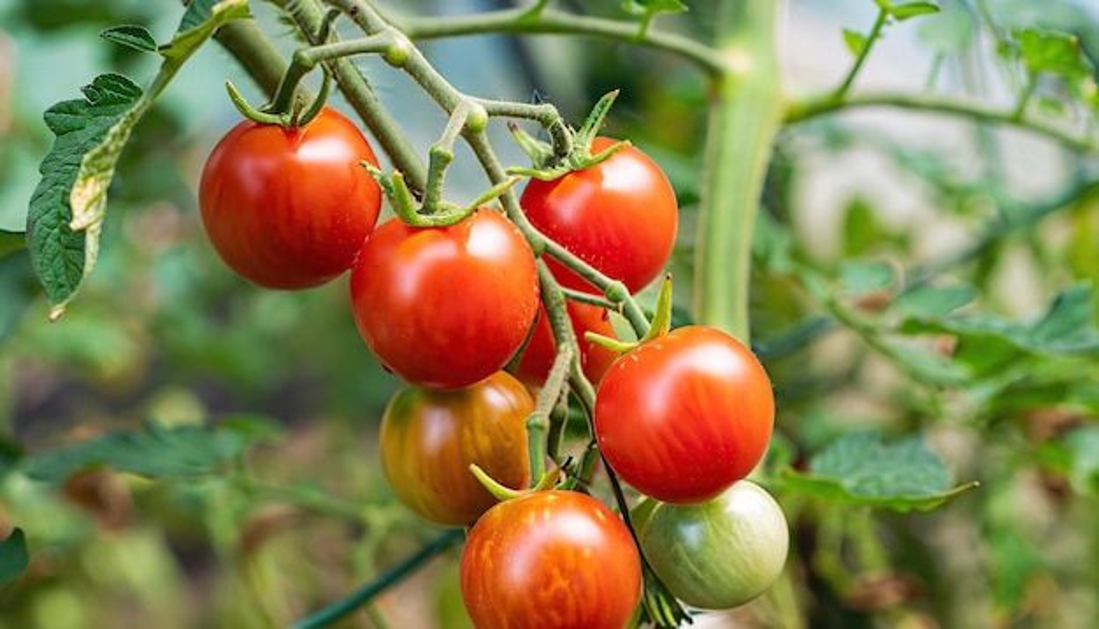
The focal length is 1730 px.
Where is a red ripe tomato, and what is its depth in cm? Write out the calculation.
Position in the image: (445, 297)
Edges: (355, 318), (536, 278)
Apparent span = √((536 − 355)² + (318 − 278)²) = 185 px
Real span ≈ 3.5 cm
Distance = focal length × real span ÷ apparent span = 1730 × 3.5 ÷ 185 = 32.7 cm
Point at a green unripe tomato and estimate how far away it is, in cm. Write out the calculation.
Position in the image: (717, 547)
Edges: (645, 556), (789, 536)
Apparent span = √((789 − 645)² + (556 − 536)²) = 145 px
Real span ≈ 2.9 cm
Distance = focal length × real span ÷ apparent span = 1730 × 2.9 ÷ 145 = 34.6 cm
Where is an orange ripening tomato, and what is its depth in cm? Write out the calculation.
Position in the image: (455, 445)
Edges: (390, 485), (532, 401)
Apparent span = √((532 − 390)² + (485 − 401)²) = 165 px
Real span ≈ 3.5 cm
Distance = focal length × real span ÷ apparent span = 1730 × 3.5 ÷ 165 = 36.7 cm
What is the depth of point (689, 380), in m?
0.330
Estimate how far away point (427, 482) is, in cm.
36.3
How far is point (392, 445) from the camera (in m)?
0.370
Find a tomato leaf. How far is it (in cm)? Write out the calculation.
Position in the image: (146, 452)
Edges: (20, 466), (260, 434)
Apparent span = √((260 − 20)² + (466 − 434)²) = 242 px
Real span ≈ 6.8 cm
Distance = focal length × real span ÷ apparent span = 1730 × 6.8 ÷ 242 = 48.6 cm
